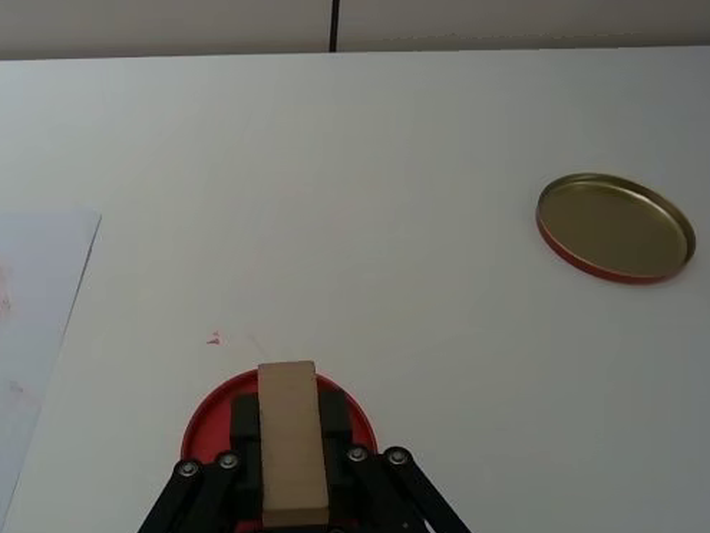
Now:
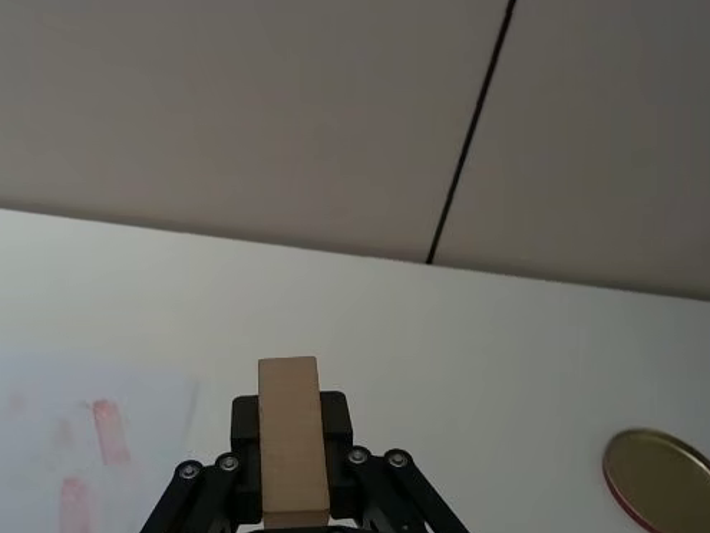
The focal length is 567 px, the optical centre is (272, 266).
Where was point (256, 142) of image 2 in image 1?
out of view
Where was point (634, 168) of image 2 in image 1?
out of view
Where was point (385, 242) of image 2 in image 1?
[271, 35]
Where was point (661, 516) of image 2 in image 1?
[607, 257]
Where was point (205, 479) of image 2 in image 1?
on the gripper
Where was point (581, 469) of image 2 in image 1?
[514, 227]
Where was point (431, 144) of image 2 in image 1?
out of view
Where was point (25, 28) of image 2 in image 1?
out of view
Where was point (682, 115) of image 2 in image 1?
out of view
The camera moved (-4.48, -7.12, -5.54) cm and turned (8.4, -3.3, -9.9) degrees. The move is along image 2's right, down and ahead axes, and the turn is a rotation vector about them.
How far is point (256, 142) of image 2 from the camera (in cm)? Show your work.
Match in image 1: out of view, so can't triangulate
Depth by eye ≈ 39.1 cm
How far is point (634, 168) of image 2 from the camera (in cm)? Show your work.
Match in image 1: out of view, so can't triangulate
Depth by eye ≈ 36.8 cm
